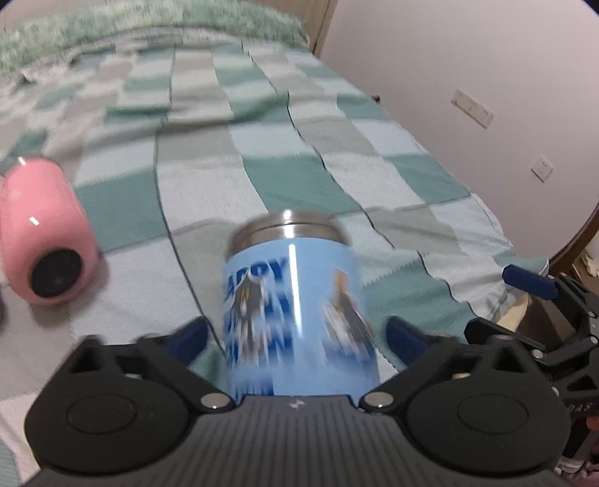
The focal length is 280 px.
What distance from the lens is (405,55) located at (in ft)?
4.25

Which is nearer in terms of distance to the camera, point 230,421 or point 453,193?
point 230,421

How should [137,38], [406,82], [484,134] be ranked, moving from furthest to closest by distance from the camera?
[406,82] → [484,134] → [137,38]

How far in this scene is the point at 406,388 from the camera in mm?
64

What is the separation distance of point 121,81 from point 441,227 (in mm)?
624

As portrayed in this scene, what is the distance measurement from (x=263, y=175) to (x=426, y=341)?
0.25 meters

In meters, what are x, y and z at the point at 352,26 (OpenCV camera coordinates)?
(0.387, -1.651, 1.557)

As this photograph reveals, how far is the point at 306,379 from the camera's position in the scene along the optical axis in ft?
0.29

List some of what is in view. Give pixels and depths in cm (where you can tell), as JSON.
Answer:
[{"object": "checked bedspread", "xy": [285, 176], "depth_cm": 30.2}, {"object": "light blue cartoon-printed cup", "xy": [296, 322]}, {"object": "pink cup", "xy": [45, 239]}]

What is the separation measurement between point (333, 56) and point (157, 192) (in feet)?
7.28

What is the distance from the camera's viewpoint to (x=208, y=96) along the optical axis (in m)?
0.41

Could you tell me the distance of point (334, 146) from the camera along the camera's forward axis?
36.3 centimetres

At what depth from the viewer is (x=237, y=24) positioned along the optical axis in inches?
25.32

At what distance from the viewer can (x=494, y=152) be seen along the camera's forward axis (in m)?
1.03

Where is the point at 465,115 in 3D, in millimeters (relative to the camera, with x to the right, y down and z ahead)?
(837, -676, 1113)

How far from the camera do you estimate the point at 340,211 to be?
0.29m

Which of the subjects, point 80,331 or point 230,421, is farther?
point 80,331

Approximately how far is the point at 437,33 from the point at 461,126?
1.893 feet
